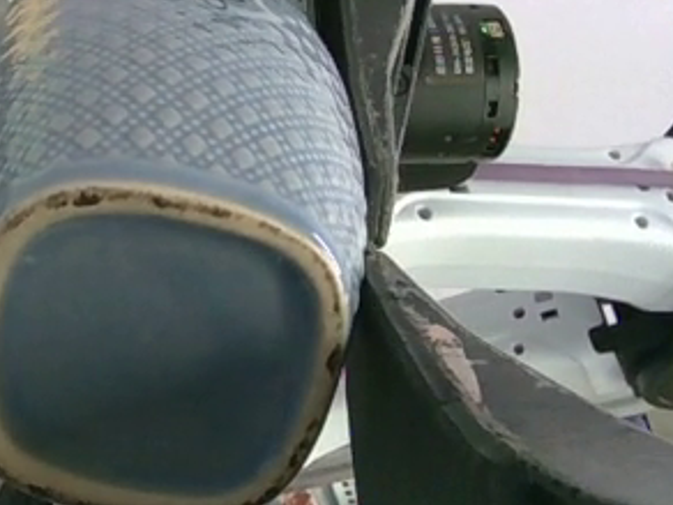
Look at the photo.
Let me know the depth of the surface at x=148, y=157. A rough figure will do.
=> 10cm from the camera.
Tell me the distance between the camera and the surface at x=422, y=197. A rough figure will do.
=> I'd estimate 40cm.
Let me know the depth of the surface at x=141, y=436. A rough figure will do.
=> Approximately 11cm.
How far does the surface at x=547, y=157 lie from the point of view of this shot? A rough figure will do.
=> Around 43cm.
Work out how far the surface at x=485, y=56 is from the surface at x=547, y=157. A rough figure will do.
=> Best guess: 10cm.
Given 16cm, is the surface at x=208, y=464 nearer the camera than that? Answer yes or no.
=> yes
